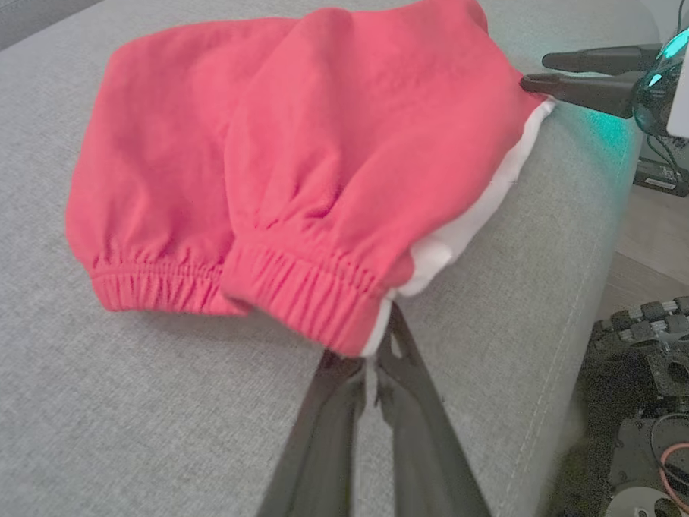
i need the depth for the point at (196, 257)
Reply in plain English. 15.1 centimetres from the camera.
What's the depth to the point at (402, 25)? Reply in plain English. 22.2 centimetres, roughly.
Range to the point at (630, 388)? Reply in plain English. I'd say 39.5 centimetres.
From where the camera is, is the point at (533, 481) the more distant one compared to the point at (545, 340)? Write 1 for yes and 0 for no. 0
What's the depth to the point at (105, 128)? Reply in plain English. I'd estimate 16.3 centimetres.
